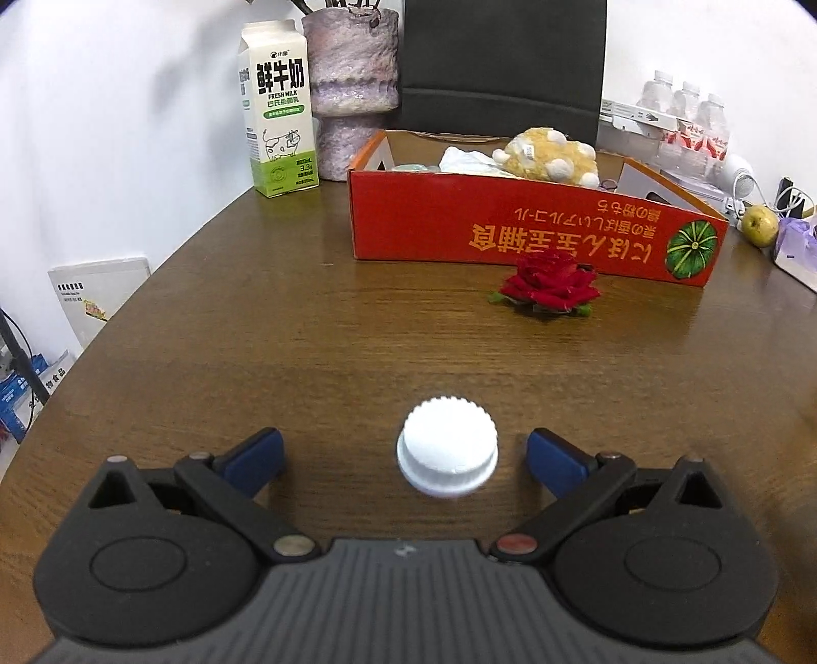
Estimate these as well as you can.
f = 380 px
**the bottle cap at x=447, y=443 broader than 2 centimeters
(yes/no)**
yes

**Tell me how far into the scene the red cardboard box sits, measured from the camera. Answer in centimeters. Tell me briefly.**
The red cardboard box sits about 26.0 centimeters away.

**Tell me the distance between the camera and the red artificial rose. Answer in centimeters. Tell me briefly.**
21.4 centimeters.

